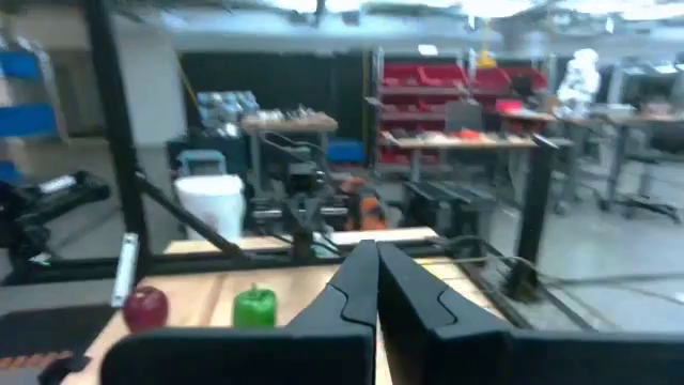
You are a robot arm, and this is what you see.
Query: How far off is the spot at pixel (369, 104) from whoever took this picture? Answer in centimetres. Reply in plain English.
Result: The z-distance from the camera to the spot at pixel (369, 104) is 463.5 centimetres.
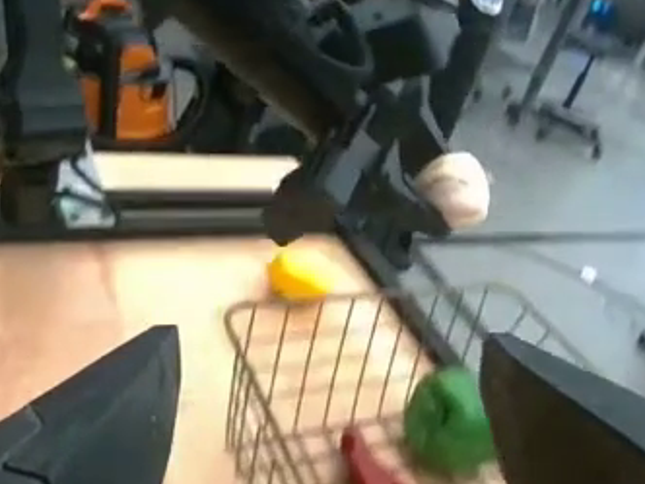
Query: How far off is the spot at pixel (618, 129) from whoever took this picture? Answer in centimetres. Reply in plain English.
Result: The z-distance from the camera to the spot at pixel (618, 129) is 489.0 centimetres.
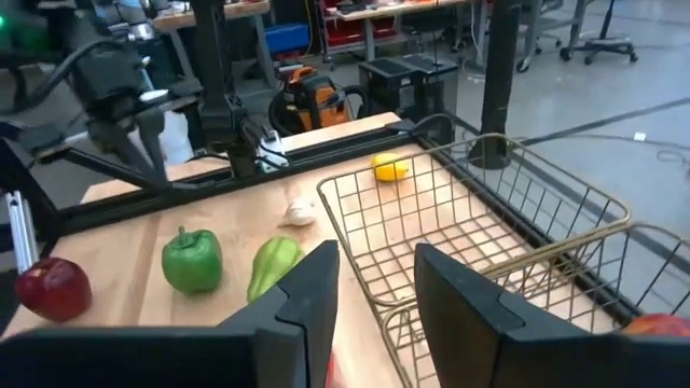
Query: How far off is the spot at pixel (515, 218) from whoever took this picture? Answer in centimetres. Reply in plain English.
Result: The z-distance from the camera to the spot at pixel (515, 218) is 50.3 centimetres.
